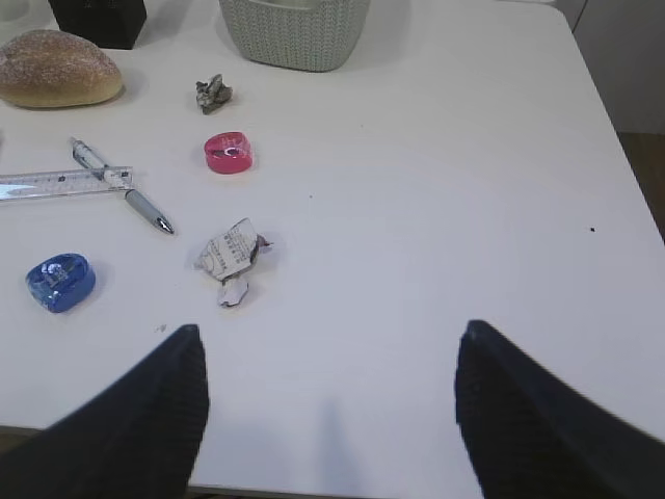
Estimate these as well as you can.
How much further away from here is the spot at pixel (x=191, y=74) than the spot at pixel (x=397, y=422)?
about 215 mm
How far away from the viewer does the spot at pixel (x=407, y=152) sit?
about 483 mm
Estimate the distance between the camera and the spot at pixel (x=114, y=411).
about 82 mm
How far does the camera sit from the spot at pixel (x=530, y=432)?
about 82 mm
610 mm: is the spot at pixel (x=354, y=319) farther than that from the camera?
no
